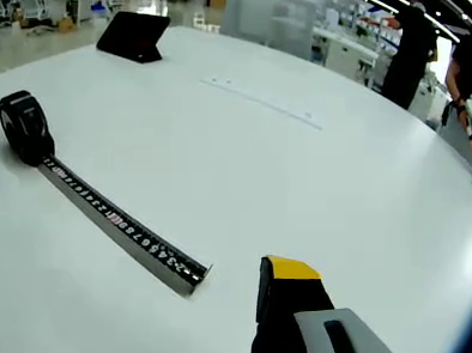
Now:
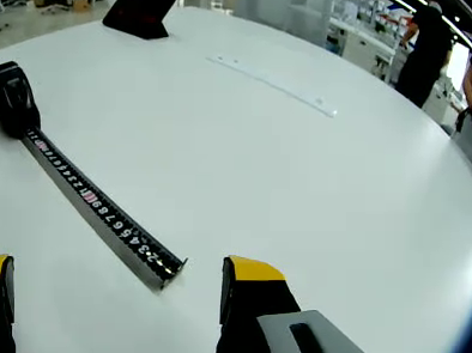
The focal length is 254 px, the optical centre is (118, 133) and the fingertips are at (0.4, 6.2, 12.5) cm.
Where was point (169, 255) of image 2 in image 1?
[195, 264]
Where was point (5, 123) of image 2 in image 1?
[20, 152]
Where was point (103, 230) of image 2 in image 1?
[133, 248]
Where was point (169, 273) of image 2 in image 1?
[196, 279]
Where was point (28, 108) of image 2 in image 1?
[43, 136]
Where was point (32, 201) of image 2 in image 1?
[59, 226]
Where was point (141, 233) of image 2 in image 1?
[168, 248]
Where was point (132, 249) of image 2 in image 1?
[161, 262]
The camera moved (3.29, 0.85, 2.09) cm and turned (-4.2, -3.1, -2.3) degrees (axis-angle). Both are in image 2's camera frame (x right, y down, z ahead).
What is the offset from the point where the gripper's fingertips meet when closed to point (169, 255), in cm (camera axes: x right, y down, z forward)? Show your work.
Same point in image 1: (195, 264)
Lens distortion: too large to triangulate
Depth by eye: about 17.2 cm
Right of the camera: about 3.8 cm
Down from the camera: about 9.2 cm
Offset = (right, down, depth) - fingertips = (3.8, 9.2, 17.2) - (0.4, 6.2, 12.5) = (3.4, 3.0, 4.7) cm
Is that point where the fingertips would close? no
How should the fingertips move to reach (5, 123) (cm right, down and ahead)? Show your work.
Same point in image 1: (20, 152)
Lens distortion: too large to triangulate
Depth by eye: about 31.3 cm
Right of the camera: about -15.0 cm
Down from the camera: about -1.3 cm
Offset = (right, down, depth) - fingertips = (-15.0, -1.3, 31.3) - (0.4, 6.2, 12.5) = (-15.4, -7.5, 18.8) cm
Is that point where the fingertips would close? no
